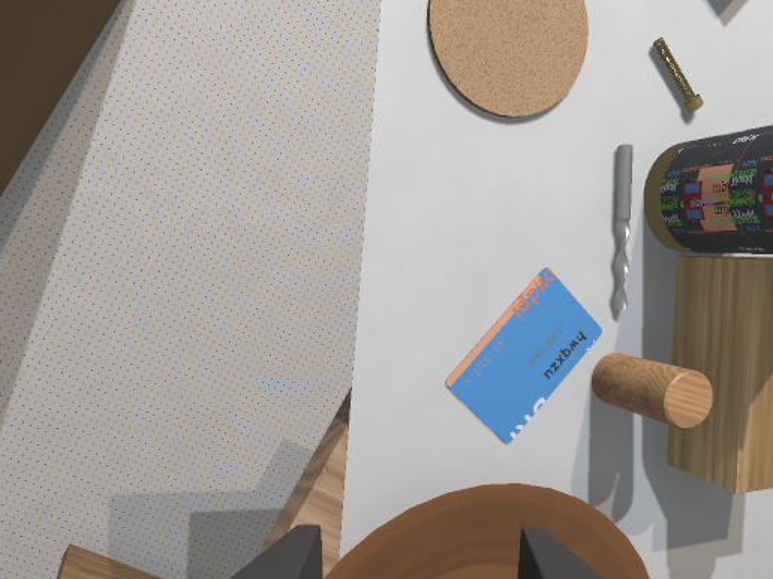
The along-axis distance from the fingertips to the block located at (752, 367) works out to 260 millimeters.
Seen from the wrist camera, the bolt sits off the gripper axis vertically, at 81 millimeters up.
From the hand camera's perspective, the drill bit is offset from the gripper centerline by 4 millimeters up.
Moving straight along its axis, the tool tip reaches the level of the coaster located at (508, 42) after 299 millimeters.
In this image, the depth of the cylinder located at (653, 389) is roughly 361 millimeters.
